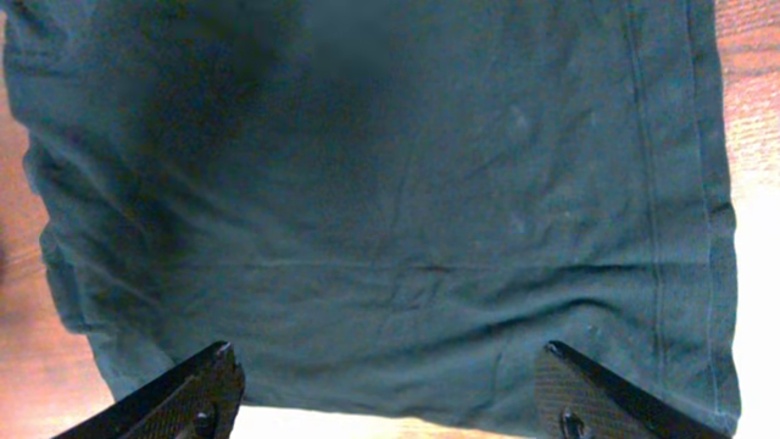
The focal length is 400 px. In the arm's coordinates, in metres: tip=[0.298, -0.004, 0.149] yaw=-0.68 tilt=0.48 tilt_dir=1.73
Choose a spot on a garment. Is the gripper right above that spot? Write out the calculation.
Garment: pixel (385, 189)
Spot straight below the gripper: (482, 249)
Offset right in the image ~ -0.063 m
Offset up in the image ~ 0.035 m
Image right, in the arm's axes = (cos(yaw), sin(yaw)) = (cos(-0.68), sin(-0.68)) = (0.778, -0.629)
Image up, in the arm's axes = (-sin(yaw), cos(yaw)) = (0.629, 0.778)
Move = offset right * image right + offset up * image up = -0.063 * (0.778, -0.629) + 0.035 * (0.629, 0.778) = (-0.027, 0.067) m
Target = tip + move = (0.298, -0.004) + (-0.027, 0.067) = (0.271, 0.063) m
Distance to move = sqrt((-0.027)**2 + 0.067**2) = 0.072 m
Lined up (within 0.02 m)? 0.072 >= 0.02, so no
